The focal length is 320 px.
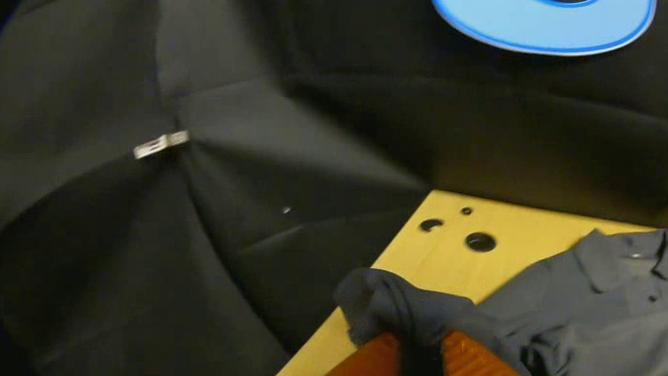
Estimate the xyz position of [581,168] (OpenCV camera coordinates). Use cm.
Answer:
(36.5, -3.5, 35.6)

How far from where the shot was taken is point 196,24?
463mm

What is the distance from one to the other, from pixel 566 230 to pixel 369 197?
1.274 ft

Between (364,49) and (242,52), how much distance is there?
9.50 inches

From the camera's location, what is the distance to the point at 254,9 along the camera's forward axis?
467mm

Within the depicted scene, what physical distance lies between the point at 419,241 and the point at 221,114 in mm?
440

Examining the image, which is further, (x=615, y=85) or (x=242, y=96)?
(x=242, y=96)

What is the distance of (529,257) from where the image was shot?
382 mm

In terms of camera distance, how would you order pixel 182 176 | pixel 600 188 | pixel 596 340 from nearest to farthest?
pixel 596 340 → pixel 600 188 → pixel 182 176

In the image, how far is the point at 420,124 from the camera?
47.9 cm

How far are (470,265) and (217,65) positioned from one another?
57.5 centimetres

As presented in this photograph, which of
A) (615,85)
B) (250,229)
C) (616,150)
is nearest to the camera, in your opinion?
(615,85)

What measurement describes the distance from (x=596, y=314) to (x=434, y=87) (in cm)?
41.3

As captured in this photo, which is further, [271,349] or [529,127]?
[271,349]

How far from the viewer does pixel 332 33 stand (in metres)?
0.43

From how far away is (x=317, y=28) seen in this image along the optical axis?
0.44m

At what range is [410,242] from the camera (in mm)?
481

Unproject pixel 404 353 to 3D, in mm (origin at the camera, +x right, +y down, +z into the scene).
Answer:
(25, 79, 112)

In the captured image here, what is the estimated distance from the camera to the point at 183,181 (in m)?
0.55

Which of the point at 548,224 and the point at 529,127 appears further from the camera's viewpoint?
the point at 548,224

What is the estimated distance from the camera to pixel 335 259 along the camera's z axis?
688 mm

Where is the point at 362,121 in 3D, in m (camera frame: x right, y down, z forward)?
(0.047, -0.133, 0.541)

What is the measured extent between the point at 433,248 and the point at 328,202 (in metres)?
0.26
